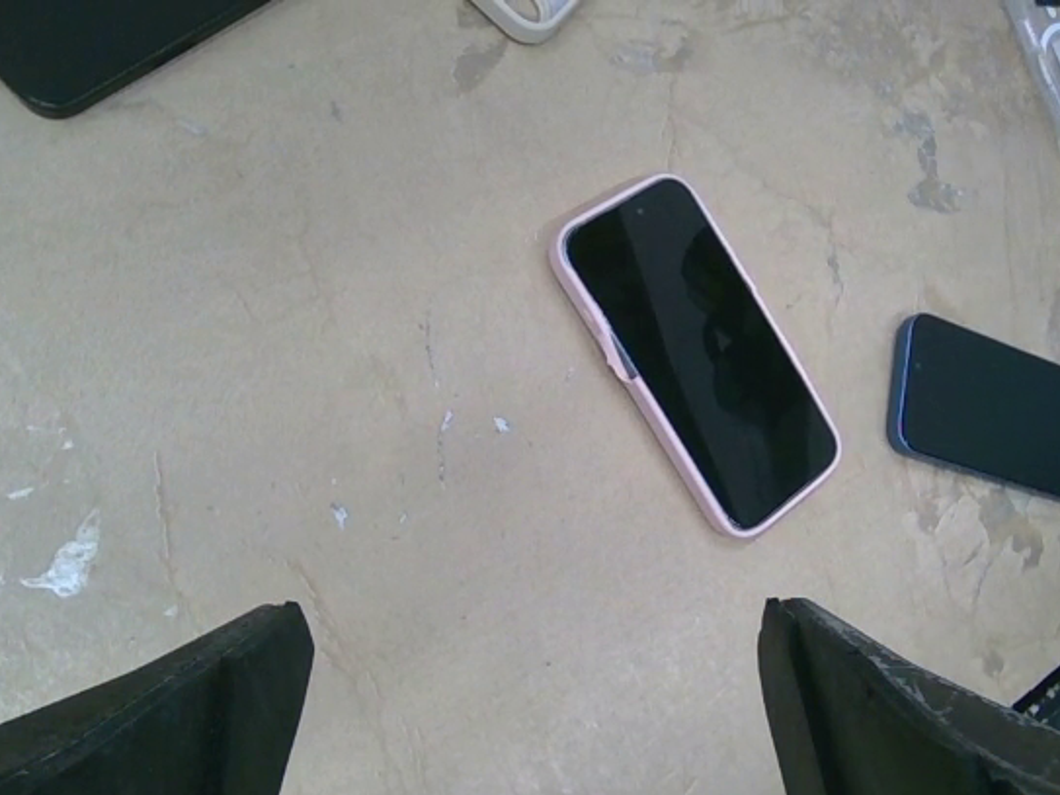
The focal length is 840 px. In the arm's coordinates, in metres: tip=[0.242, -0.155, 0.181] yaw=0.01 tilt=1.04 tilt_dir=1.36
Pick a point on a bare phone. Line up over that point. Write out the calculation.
Bare phone: at (998, 411)
Spot straight below the gripper: (391, 619)
Offset right in the picture ≈ 0.296 m
Offset up in the picture ≈ 0.103 m
Picture right, in the arm's axes = (cos(yaw), sin(yaw)) = (cos(0.01), sin(0.01)) = (1.000, 0.010)
Picture up, in the arm's axes = (-sin(yaw), cos(yaw)) = (-0.010, 1.000)
Move = offset right × picture right + offset up × picture up = 0.296 × (1.000, 0.010) + 0.103 × (-0.010, 1.000) = (0.295, 0.106) m
Goal = tip + move = (0.242, -0.155) + (0.295, 0.106) = (0.537, -0.049) m
Distance to move = √(0.295² + 0.106²) = 0.313 m
Lined up before moving (within 0.02 m)? 0.313 ≥ 0.02, so no
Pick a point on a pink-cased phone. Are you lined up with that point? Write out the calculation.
Pink-cased phone: at (697, 352)
Spot straight below the gripper: (391, 619)
Offset right in the picture ≈ 0.121 m
Offset up in the picture ≈ 0.111 m
Picture right, in the arm's axes = (cos(yaw), sin(yaw)) = (cos(0.01), sin(0.01)) = (1.000, 0.010)
Picture up, in the arm's axes = (-sin(yaw), cos(yaw)) = (-0.010, 1.000)
Move = offset right × picture right + offset up × picture up = 0.121 × (1.000, 0.010) + 0.111 × (-0.010, 1.000) = (0.120, 0.112) m
Goal = tip + move = (0.242, -0.155) + (0.120, 0.112) = (0.362, -0.043) m
Distance to move = √(0.120² + 0.112²) = 0.164 m
Lined up (within 0.02 m)? 0.164 ≥ 0.02, so no
